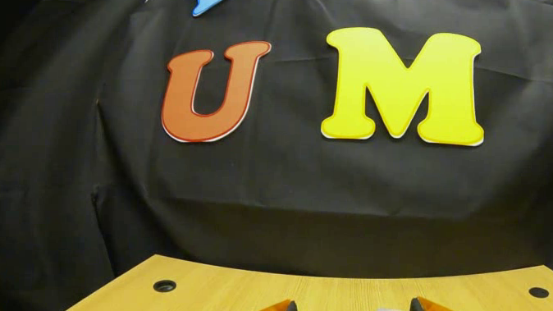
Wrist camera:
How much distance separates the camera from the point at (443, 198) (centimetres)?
The camera is separated from the point at (443, 198) by 48.5 centimetres.
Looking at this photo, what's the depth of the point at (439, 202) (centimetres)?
From the viewpoint of this photo, the point at (439, 202) is 48.7 centimetres away.
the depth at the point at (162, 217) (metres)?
Measured from the camera, the point at (162, 217) is 0.697 metres away.
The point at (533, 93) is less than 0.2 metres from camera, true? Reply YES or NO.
NO
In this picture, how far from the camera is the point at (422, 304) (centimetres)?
In camera coordinates, the point at (422, 304) has a depth of 9.9 centimetres.
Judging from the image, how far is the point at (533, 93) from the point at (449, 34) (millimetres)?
The 3D distance between the point at (533, 93) and the point at (449, 34) comes to 279 millimetres.
